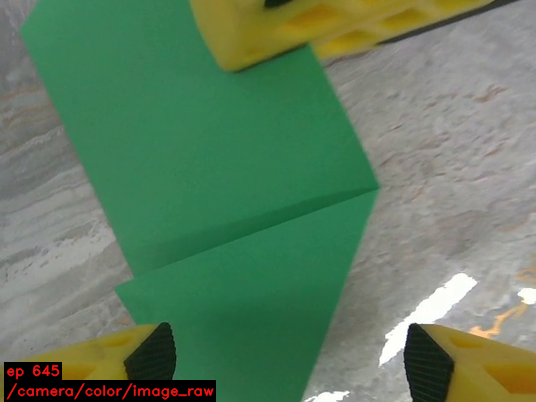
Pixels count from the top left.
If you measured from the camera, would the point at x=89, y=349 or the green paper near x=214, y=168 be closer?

The point at x=89, y=349

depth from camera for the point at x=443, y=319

About 131 millimetres

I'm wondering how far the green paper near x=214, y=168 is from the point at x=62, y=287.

About 75 millimetres

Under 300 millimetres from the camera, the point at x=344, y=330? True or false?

True

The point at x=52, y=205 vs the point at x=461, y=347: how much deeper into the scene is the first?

About 61 millimetres

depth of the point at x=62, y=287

About 132 millimetres

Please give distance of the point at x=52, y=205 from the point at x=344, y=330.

About 114 millimetres

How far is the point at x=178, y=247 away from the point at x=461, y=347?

About 83 millimetres

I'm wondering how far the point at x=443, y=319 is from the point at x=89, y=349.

About 115 millimetres

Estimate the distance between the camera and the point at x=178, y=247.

About 117 millimetres

